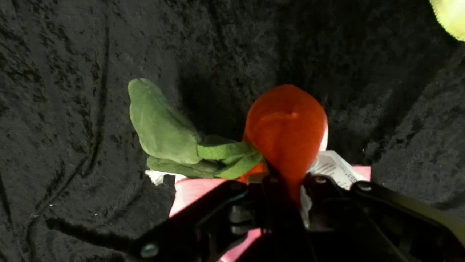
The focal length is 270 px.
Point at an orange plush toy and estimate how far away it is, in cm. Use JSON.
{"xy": [286, 124], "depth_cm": 16.4}
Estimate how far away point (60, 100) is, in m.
0.33
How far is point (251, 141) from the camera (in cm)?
17.7
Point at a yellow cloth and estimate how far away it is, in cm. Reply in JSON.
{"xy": [452, 17], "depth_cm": 20.7}
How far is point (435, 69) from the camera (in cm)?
23.5
